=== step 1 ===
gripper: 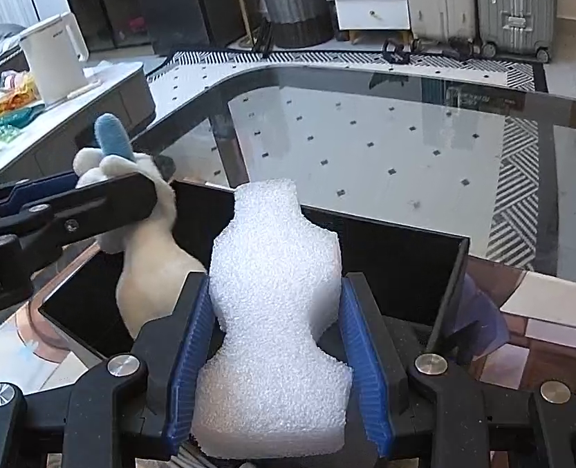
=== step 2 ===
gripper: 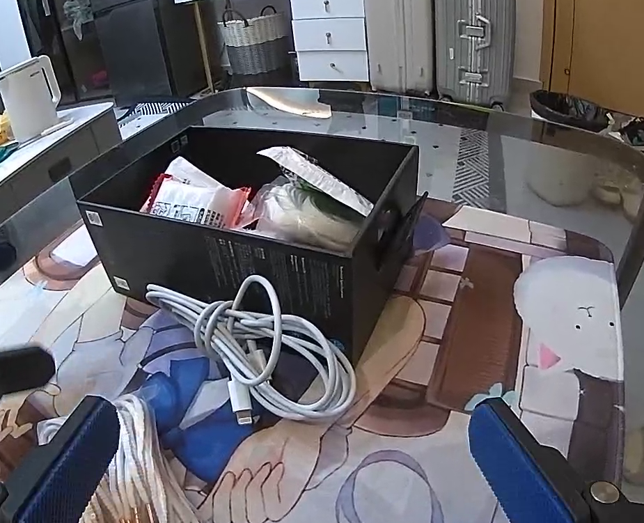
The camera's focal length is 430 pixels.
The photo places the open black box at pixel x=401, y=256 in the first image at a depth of 19.3 cm.
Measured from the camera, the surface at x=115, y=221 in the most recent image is 21.9 cm away.
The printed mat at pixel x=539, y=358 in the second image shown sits 20.8 cm from the camera.
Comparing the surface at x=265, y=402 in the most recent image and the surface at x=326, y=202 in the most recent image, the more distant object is the surface at x=326, y=202 in the most recent image.
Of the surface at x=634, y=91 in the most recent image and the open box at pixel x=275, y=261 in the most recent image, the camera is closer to the open box at pixel x=275, y=261 in the most recent image.
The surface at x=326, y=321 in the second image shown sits 19.3 cm from the camera.
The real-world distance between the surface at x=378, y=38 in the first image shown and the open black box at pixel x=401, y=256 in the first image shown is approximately 196.5 cm.
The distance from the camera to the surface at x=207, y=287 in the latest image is 21.7 cm.
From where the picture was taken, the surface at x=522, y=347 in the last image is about 21.6 cm away.
